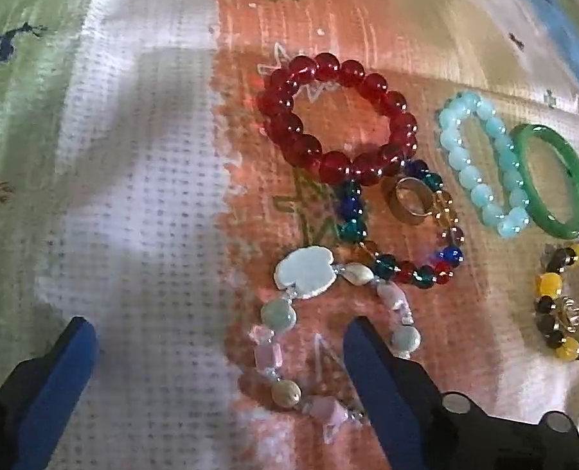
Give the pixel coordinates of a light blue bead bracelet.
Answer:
(479, 165)

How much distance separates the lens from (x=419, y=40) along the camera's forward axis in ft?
0.687

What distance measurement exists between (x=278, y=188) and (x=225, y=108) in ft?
0.136

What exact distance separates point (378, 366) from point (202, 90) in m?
0.128

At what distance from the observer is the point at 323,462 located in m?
0.120

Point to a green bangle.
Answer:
[558,180]

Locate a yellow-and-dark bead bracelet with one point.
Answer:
(576,305)

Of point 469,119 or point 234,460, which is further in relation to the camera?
point 469,119

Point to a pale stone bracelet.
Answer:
(296, 332)

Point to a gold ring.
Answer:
[413,200]

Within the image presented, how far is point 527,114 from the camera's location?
0.217 meters

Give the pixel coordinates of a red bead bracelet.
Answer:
(335, 119)

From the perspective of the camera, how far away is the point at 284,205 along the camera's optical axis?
14.9 cm

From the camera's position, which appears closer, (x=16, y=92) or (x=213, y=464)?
(x=213, y=464)

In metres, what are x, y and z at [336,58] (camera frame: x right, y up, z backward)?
(0.025, 0.085, -0.179)

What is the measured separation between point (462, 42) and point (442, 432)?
0.239 meters

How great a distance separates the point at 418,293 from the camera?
15.4 cm

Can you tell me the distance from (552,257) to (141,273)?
0.208 m

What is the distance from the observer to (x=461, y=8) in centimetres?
24.1

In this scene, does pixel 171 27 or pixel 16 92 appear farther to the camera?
pixel 171 27

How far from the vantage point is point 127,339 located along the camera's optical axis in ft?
0.374

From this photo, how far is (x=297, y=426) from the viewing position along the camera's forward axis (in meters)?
0.122

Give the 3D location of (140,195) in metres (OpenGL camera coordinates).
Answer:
(-0.052, 0.014, -0.132)
